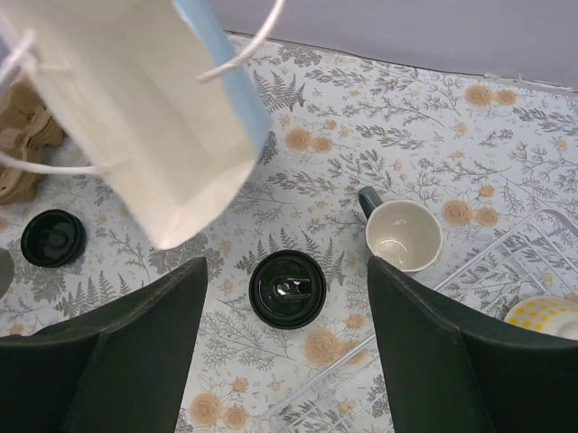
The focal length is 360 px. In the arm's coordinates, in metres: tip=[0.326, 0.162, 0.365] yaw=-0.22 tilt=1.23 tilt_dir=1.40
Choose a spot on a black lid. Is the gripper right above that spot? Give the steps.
Black lid: at (287, 281)
Spot straight below the gripper: (325, 324)
Gap right in the picture ≈ -0.035 m
Gap up in the picture ≈ 0.039 m
Picture right, in the arm's axes = (cos(yaw), sin(yaw)) = (cos(-0.22), sin(-0.22)) = (0.976, -0.218)
Picture up, in the arm's axes = (-sin(yaw), cos(yaw)) = (0.218, 0.976)
Move = gap right × picture right + gap up × picture up = -0.035 × (0.976, -0.218) + 0.039 × (0.218, 0.976) = (-0.026, 0.046) m
Target = tip + move = (0.326, 0.162) + (-0.026, 0.046) = (0.300, 0.208) m
Length of the move = √((-0.026)² + 0.046²) = 0.053 m
Lined up (within 0.02 m)? 0.053 ≥ 0.02, so no
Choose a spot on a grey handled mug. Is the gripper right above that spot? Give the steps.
Grey handled mug: at (404, 234)
Spot straight below the gripper: (325, 324)
Gap right in the picture ≈ 0.099 m
Gap up in the picture ≈ 0.095 m
Picture right, in the arm's axes = (cos(yaw), sin(yaw)) = (cos(-0.22), sin(-0.22)) = (0.976, -0.218)
Picture up, in the arm's axes = (-sin(yaw), cos(yaw)) = (0.218, 0.976)
Move = gap right × picture right + gap up × picture up = 0.099 × (0.976, -0.218) + 0.095 × (0.218, 0.976) = (0.117, 0.071) m
Target = tip + move = (0.326, 0.162) + (0.117, 0.071) = (0.443, 0.233) m
Length of the move = √(0.117² + 0.071²) = 0.137 m
Lined up (within 0.02 m)? 0.137 ≥ 0.02, so no
